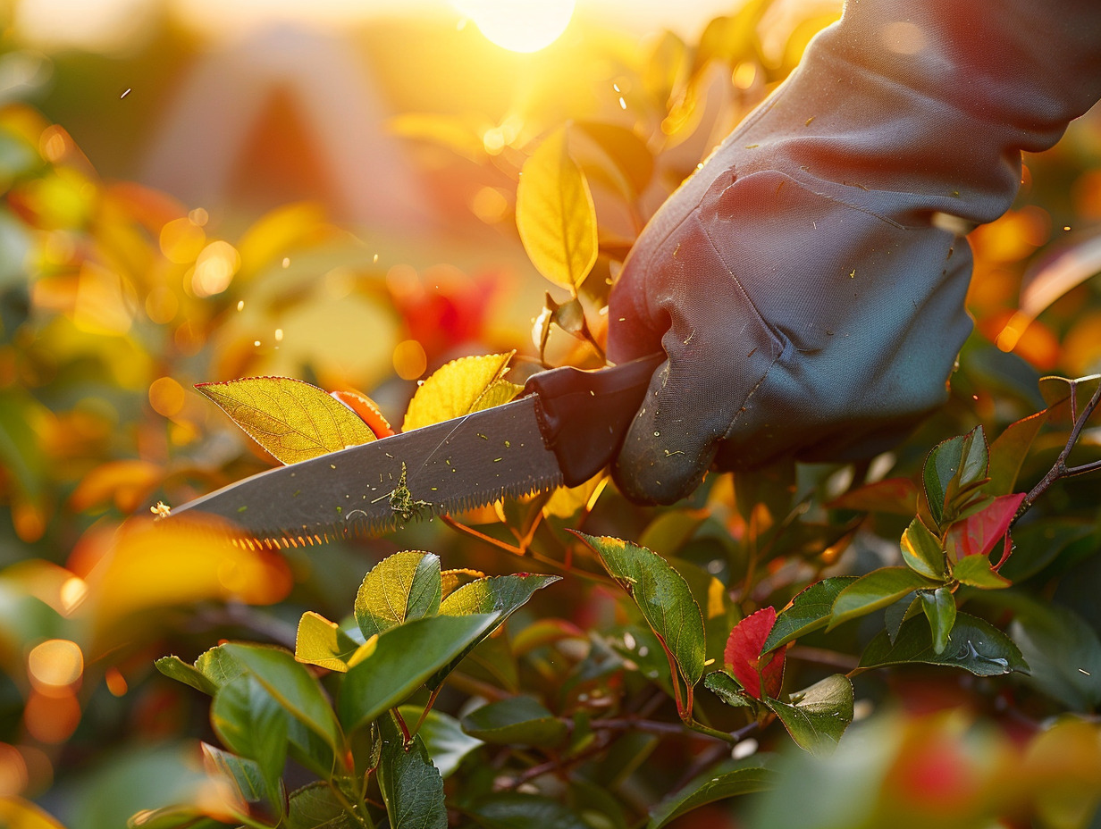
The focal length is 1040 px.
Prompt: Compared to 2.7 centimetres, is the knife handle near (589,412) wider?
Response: Yep.

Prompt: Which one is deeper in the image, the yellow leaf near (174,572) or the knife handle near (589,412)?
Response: The knife handle is further away.

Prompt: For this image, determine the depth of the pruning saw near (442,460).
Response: Roughly 355 millimetres from the viewpoint.

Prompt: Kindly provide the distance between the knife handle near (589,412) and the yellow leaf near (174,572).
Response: 147 millimetres or so.

